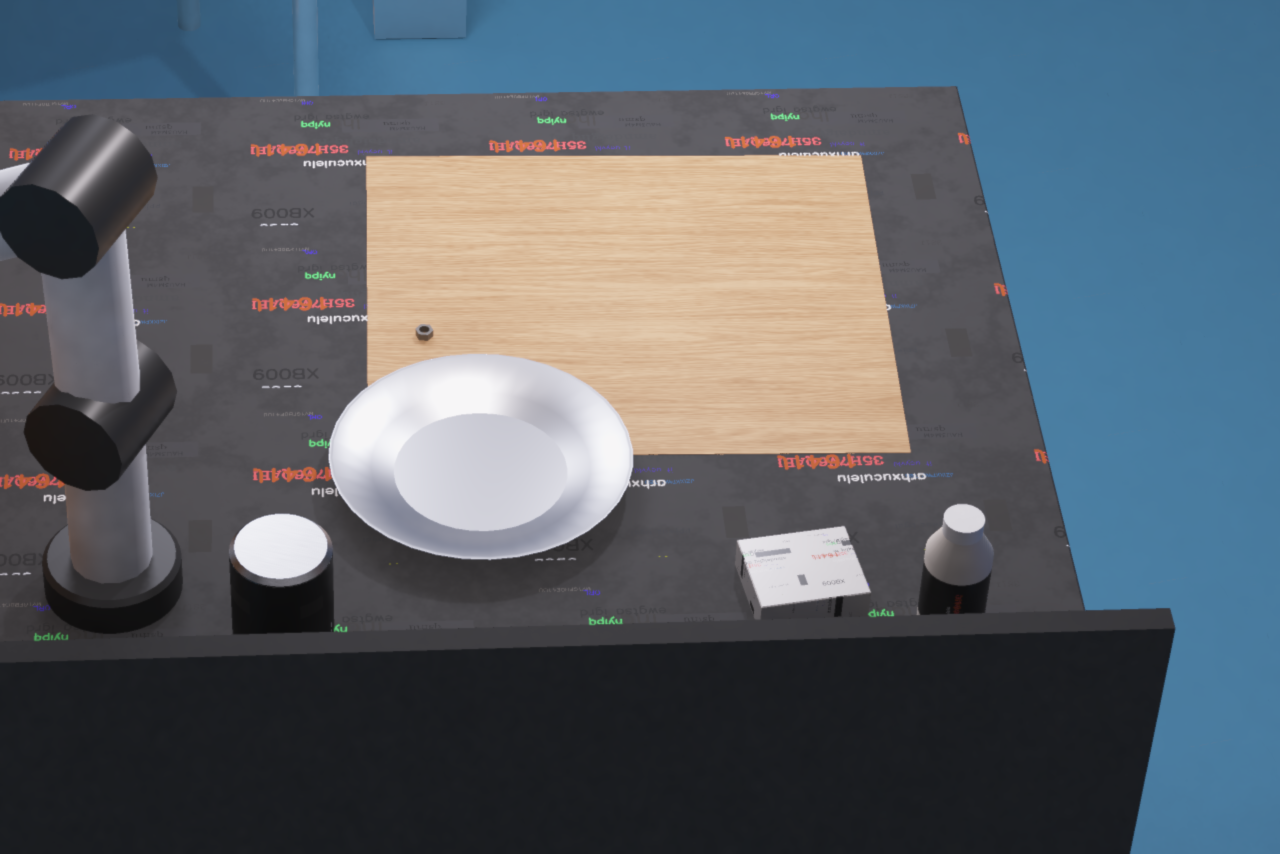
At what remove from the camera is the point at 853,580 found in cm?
272.1

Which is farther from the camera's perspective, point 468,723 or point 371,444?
point 371,444

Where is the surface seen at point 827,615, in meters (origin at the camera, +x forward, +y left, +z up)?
(2.718, -0.140, -0.141)

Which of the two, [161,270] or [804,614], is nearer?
[804,614]

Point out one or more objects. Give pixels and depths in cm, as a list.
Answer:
- box (803, 575): 272.2 cm
- plate (480, 456): 283.6 cm

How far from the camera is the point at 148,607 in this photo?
2673 mm

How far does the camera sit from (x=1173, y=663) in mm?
3749

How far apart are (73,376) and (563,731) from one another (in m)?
0.422

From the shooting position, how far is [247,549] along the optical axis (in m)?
2.598

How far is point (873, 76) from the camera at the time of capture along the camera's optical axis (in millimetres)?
4479

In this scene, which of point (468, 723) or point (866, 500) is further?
point (866, 500)

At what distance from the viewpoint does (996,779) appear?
2595 mm

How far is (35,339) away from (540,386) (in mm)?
410

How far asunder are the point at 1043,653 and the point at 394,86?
2075 mm

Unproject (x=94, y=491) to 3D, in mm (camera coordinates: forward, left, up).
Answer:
(2610, 391, -46)

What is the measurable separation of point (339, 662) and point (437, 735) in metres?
0.100

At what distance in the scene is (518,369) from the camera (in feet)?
9.487

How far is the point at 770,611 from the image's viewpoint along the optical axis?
2.701 m
